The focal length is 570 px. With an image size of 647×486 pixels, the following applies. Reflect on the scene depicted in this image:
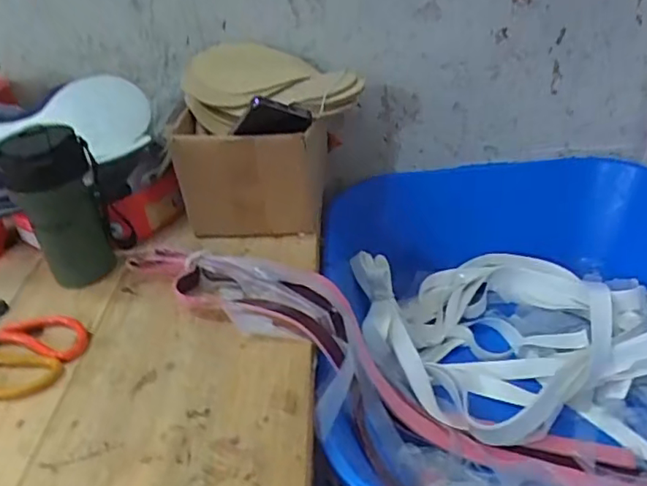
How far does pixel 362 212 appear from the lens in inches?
39.42

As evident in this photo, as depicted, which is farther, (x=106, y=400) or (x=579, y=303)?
(x=579, y=303)

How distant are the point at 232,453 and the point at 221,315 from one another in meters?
0.18

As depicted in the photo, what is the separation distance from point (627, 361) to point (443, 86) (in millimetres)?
494

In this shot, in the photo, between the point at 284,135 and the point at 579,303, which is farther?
the point at 579,303

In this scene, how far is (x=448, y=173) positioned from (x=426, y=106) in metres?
0.12

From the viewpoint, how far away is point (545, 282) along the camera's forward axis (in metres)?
0.88

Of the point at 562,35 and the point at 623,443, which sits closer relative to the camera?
the point at 623,443

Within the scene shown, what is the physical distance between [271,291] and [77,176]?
0.25 meters

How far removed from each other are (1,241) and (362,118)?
0.53 m

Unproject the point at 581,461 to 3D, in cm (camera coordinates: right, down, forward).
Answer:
(29.1, 24.6, 64.9)

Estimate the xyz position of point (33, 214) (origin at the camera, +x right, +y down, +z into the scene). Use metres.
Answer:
(-0.321, -0.032, 0.635)

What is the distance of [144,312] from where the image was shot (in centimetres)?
65.4

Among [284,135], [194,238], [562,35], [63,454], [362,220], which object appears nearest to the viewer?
[63,454]

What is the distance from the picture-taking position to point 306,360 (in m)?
0.57

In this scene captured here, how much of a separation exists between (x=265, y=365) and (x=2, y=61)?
2.187 feet

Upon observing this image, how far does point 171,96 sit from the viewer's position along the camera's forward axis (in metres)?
0.80

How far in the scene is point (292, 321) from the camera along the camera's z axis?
0.58m

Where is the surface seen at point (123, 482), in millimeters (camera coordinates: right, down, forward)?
(-163, 195, 467)

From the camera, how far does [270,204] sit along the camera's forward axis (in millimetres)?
712

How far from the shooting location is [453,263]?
1.07m

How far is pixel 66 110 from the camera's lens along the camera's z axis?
0.71 meters

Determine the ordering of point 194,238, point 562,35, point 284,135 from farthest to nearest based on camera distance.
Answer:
point 562,35
point 194,238
point 284,135
